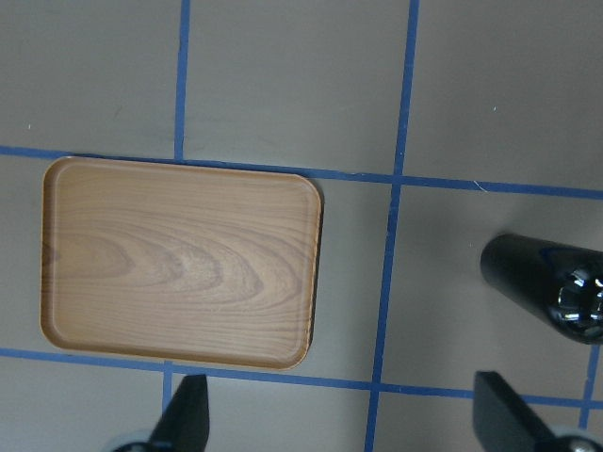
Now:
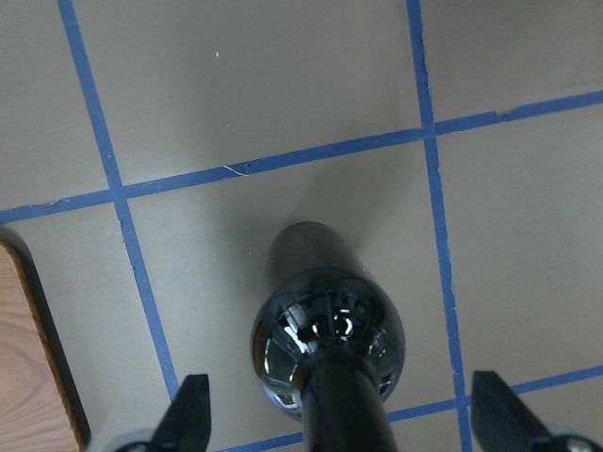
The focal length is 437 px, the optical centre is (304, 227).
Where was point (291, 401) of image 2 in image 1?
[571, 317]
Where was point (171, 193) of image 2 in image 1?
[431, 189]
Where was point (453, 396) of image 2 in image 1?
[580, 398]
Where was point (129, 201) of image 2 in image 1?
[402, 186]
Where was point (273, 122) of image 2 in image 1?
[516, 162]
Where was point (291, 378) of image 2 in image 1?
[581, 300]
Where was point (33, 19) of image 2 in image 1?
[387, 56]
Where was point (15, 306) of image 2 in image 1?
[302, 235]
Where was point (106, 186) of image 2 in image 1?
[391, 173]
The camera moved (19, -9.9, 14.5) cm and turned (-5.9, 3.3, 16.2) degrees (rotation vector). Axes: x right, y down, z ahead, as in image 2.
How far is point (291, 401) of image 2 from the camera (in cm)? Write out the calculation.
Same point in image 1: (571, 317)
Lens distortion: small
Corrected for the turn = (571, 317) rotated by (5.9, -3.3, -16.2) degrees = (544, 198)
Shift in x = 544 - 291 = 253 px
Pixels from centre = 544 - 304 = 240 px
Depth = (focal length * move right - pixels from centre * move ahead) / shift = (437 * 19 - 240 * 14.5) / 253 = (8303 - 3480) / 253 = 4823 / 253 = 19.1 cm
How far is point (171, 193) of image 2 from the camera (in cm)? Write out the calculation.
Same point in image 1: (431, 189)
Lens distortion: small
Corrected for the turn = (431, 189) rotated by (5.9, -3.3, -16.2) degrees = (385, 114)
Shift in x = 385 - 171 = 214 px
Pixels from centre = 385 - 304 = 81 px
Depth = (focal length * move right - pixels from centre * move ahead) / shift = (437 * 19 - 81 * 14.5) / 214 = (8303 - 1174.5) / 214 = 7128.5 / 214 = 33.3 cm
